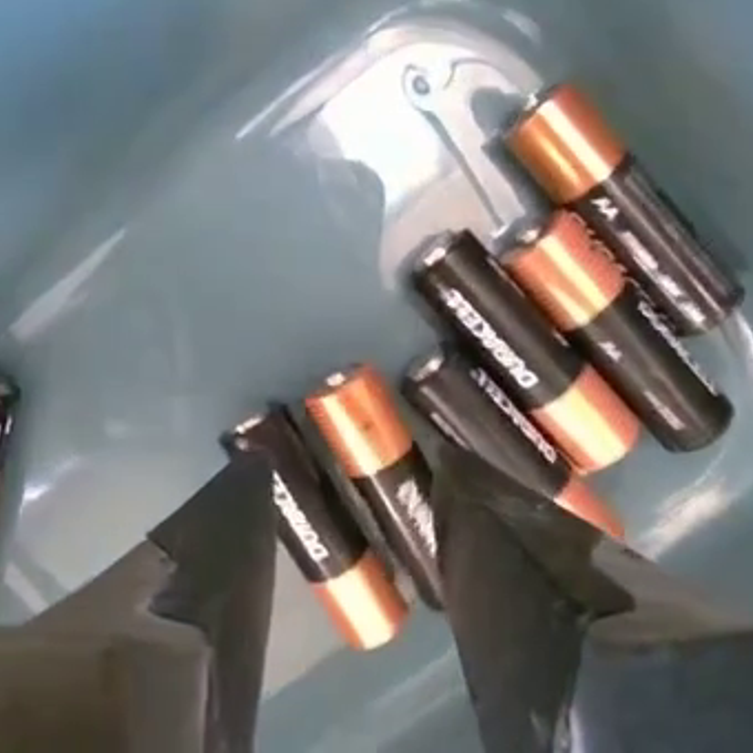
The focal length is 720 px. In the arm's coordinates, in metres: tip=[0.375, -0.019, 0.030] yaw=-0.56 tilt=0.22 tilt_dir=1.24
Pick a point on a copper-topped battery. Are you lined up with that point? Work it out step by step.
Copper-topped battery: at (351, 408)
Going straight down, the gripper lands at: (345, 459)
Offset right in the image ~ 0.001 m
Offset up in the image ~ 0.009 m
Image right, in the arm's axes = (cos(yaw), sin(yaw)) = (cos(-0.56), sin(-0.56)) = (0.847, -0.531)
Image up, in the arm's axes = (-sin(yaw), cos(yaw)) = (0.531, 0.847)
Move = offset right * image right + offset up * image up = 0.001 * (0.847, -0.531) + 0.009 * (0.531, 0.847) = (0.006, 0.007) m
Target = tip + move = (0.375, -0.019) + (0.006, 0.007) = (0.381, -0.012) m
Length of the move = sqrt(0.006**2 + 0.007**2) = 0.009 m
Lined up (within 0.02 m)? 0.009 < 0.02, so yes
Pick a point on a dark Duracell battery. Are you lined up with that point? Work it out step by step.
Dark Duracell battery: at (563, 142)
Going straight down, the gripper lands at: (345, 459)
Offset right in the image ~ 0.034 m
Offset up in the image ~ 0.053 m
Image right, in the arm's axes = (cos(yaw), sin(yaw)) = (cos(-0.56), sin(-0.56)) = (0.847, -0.531)
Image up, in the arm's axes = (-sin(yaw), cos(yaw)) = (0.531, 0.847)
Move = offset right * image right + offset up * image up = 0.034 * (0.847, -0.531) + 0.053 * (0.531, 0.847) = (0.057, 0.027) m
Target = tip + move = (0.375, -0.019) + (0.057, 0.027) = (0.432, 0.008) m
Length of the move = sqrt(0.057**2 + 0.027**2) = 0.063 m
Lined up (within 0.02 m)? 0.063 >= 0.02, so no
